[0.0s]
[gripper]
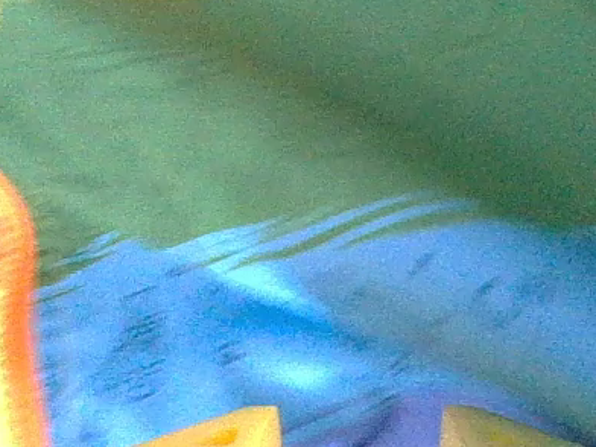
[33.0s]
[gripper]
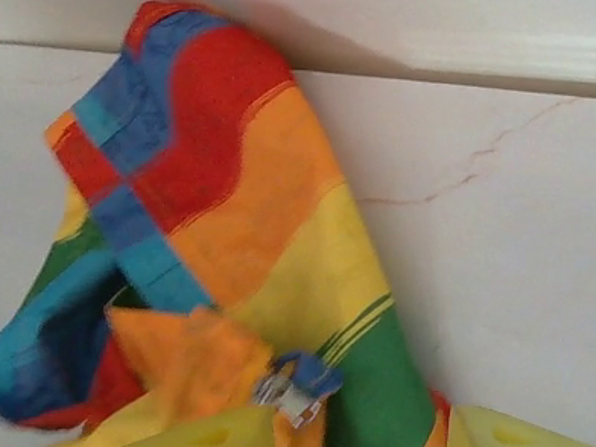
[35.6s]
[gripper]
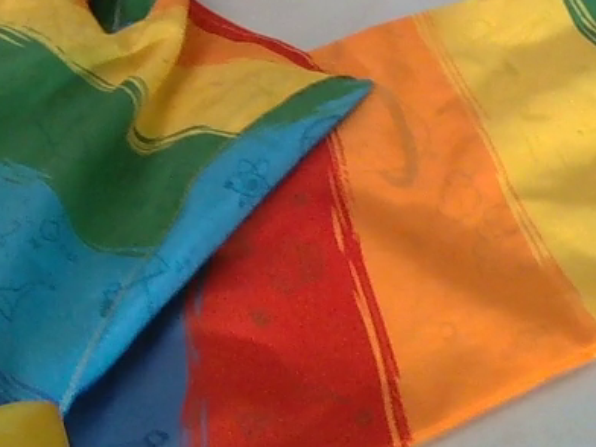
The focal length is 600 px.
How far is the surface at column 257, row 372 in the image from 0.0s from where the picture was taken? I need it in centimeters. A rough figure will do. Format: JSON {"result_cm": 11}
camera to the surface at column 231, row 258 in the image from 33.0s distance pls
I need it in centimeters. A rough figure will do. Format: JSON {"result_cm": 29}
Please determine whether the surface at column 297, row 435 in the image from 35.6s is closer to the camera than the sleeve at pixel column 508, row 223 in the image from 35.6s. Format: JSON {"result": true}
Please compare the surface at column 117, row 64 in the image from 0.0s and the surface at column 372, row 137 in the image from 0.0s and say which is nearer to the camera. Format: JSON {"result": "surface at column 372, row 137 in the image from 0.0s"}
